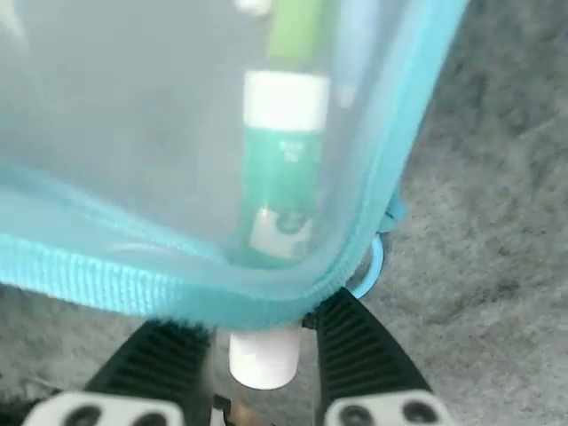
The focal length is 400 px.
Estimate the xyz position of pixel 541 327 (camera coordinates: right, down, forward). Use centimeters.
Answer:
(14.0, 6.4, 22.5)

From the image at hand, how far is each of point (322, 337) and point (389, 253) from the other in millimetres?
115

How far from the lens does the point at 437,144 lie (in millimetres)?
178

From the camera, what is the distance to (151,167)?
0.535 ft

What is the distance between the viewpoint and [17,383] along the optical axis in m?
0.265

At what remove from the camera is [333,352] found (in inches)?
3.68

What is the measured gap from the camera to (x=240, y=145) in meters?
0.164

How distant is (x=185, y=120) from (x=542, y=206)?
0.168 m

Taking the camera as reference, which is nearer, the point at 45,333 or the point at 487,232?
the point at 487,232

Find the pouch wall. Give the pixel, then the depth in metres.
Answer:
(116, 132), 0.161 metres

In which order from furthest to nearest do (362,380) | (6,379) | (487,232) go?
(6,379), (487,232), (362,380)

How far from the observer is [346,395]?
0.271ft

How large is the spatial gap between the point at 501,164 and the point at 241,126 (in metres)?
0.117

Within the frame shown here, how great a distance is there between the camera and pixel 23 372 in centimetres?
25.9

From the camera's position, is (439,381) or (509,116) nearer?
(509,116)

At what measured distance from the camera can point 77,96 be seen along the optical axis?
6.17 inches

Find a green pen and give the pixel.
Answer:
(286, 169)

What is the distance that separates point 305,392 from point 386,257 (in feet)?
0.365

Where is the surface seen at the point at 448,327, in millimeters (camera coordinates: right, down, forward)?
(88, 65, 227)
